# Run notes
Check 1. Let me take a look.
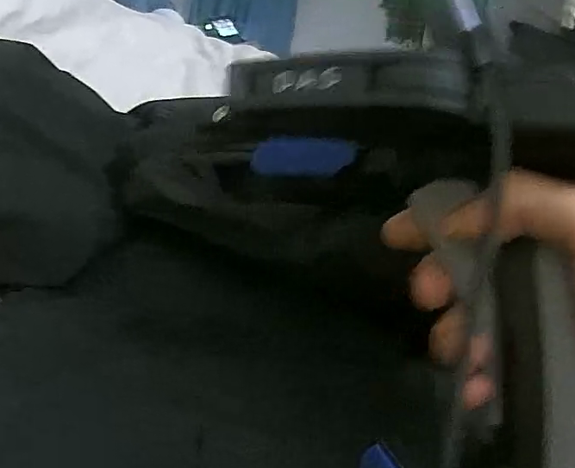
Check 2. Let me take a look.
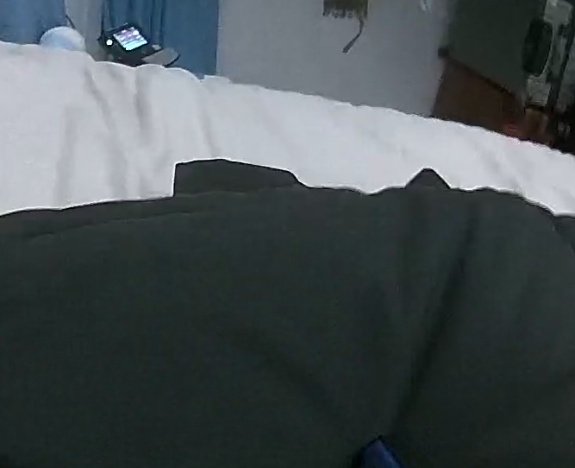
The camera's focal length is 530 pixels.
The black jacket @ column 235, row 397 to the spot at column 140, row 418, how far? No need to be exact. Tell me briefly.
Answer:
About 2 centimeters.
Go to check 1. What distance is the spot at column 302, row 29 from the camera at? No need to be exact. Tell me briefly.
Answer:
218 centimeters or so.
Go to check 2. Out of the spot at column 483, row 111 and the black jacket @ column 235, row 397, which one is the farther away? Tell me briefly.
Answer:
Farther: the spot at column 483, row 111
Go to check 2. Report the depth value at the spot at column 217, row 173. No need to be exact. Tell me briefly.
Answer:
Around 36 centimeters.
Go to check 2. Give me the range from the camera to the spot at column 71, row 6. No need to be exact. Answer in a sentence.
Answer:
I'd estimate 119 centimeters.
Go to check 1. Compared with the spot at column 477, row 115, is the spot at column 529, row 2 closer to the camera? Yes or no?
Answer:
No.
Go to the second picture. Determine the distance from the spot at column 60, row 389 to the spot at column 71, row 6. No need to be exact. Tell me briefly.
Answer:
Roughly 133 centimeters in a straight line.
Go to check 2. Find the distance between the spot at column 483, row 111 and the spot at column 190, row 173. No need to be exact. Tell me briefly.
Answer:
Roughly 182 centimeters in a straight line.
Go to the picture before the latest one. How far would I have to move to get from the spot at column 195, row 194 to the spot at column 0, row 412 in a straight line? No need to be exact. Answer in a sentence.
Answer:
The distance is about 16 centimeters.
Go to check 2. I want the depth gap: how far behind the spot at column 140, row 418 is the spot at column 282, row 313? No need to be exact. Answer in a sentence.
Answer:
The spot at column 282, row 313 is 2 centimeters farther back.
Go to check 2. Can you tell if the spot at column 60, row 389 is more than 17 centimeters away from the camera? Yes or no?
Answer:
No.
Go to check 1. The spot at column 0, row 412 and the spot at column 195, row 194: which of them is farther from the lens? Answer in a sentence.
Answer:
The spot at column 195, row 194 is farther.
